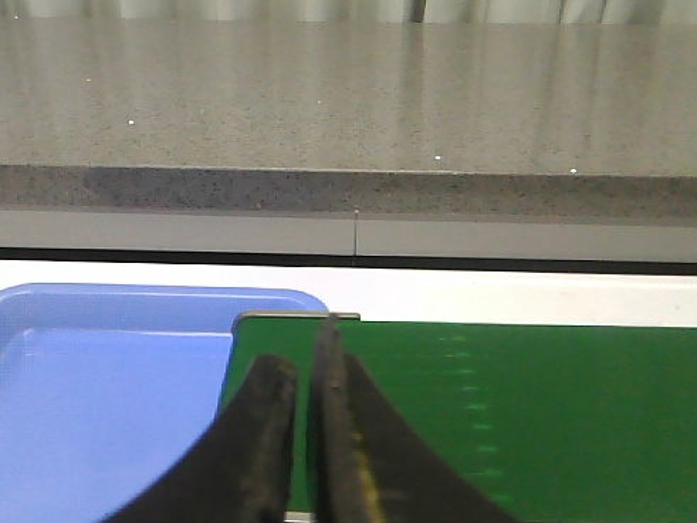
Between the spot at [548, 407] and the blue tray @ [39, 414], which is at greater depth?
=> blue tray @ [39, 414]
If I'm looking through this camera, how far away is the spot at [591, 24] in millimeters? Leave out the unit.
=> 1106
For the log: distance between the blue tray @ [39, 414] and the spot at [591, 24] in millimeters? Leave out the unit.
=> 994
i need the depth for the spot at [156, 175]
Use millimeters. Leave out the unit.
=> 585
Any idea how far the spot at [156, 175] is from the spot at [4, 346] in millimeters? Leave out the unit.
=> 181
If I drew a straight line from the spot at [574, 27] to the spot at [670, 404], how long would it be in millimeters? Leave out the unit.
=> 846
